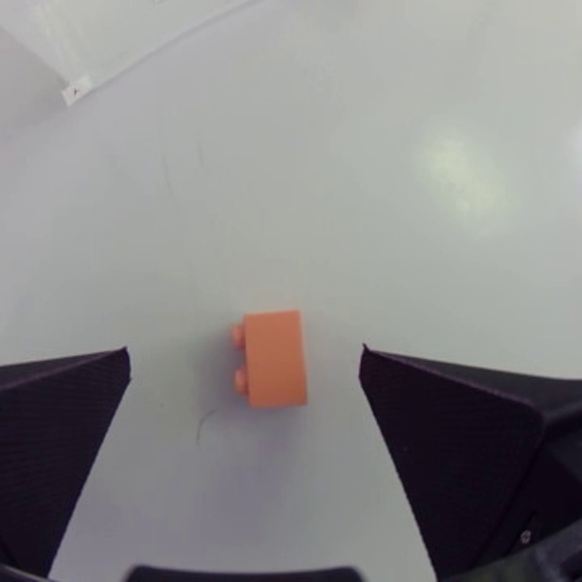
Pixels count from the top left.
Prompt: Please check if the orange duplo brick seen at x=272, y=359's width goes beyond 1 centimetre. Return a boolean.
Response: true

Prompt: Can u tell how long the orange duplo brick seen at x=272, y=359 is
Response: around 3.2 centimetres

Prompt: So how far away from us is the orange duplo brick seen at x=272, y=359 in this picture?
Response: around 11.5 centimetres

